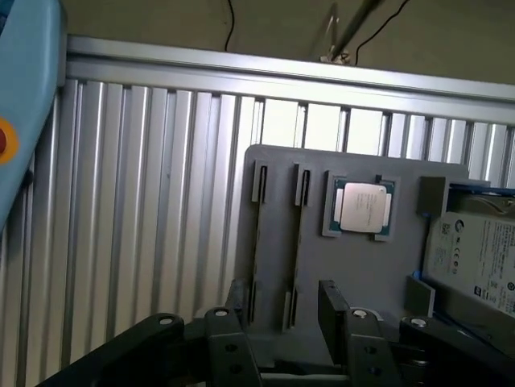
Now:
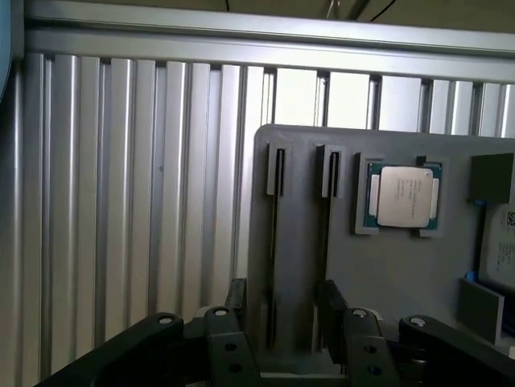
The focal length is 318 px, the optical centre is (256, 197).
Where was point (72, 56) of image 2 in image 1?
[101, 83]
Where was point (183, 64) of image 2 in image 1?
[190, 92]
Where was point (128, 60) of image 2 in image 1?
[145, 88]
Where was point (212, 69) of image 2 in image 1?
[212, 97]
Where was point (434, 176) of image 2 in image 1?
[388, 191]
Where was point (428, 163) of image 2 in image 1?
[383, 181]
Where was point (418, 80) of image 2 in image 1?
[380, 112]
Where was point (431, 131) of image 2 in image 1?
[389, 154]
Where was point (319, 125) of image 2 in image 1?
[298, 145]
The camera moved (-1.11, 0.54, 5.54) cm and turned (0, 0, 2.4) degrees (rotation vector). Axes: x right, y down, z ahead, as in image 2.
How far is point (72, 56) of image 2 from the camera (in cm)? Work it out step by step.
In image 1: (101, 83)
Lens distortion: small
With the camera's turn undone = (101, 83) rotated by (0, 0, -2.4) degrees = (96, 90)
Shift in y = 90 - 56 = 34 px
Pixels from centre = 90 - 197 = -107 px
Depth = (focal length * move down - pixels from centre * move ahead) / shift = (318 * 0.54 - (-107) * 5.54) / 34 = (171.72 - (-592.78)) / 34 = 764.5 / 34 = 22.5 cm
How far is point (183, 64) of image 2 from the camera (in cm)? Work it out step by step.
In image 1: (190, 92)
Lens distortion: small
With the camera's turn undone = (190, 92) rotated by (0, 0, -2.4) degrees = (186, 95)
Shift in y = 95 - 64 = 31 px
Pixels from centre = 95 - 197 = -102 px
Depth = (focal length * move down - pixels from centre * move ahead) / shift = (318 * 0.54 - (-102) * 5.54) / 31 = (171.72 - (-565.08)) / 31 = 736.8 / 31 = 23.8 cm
